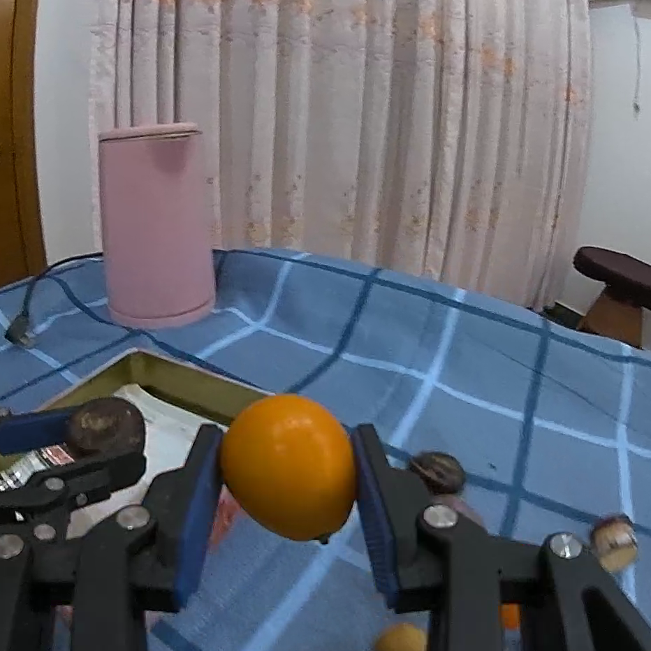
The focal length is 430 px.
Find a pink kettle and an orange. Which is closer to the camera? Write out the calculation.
Pink kettle: at (151, 174), depth ≈ 40.7 cm
Orange: at (287, 461), depth ≈ 9.5 cm
Comparison: 9.5 < 40.7
Closer to the camera: orange
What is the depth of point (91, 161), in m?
0.954
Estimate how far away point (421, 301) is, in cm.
45.3
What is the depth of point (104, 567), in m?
0.059
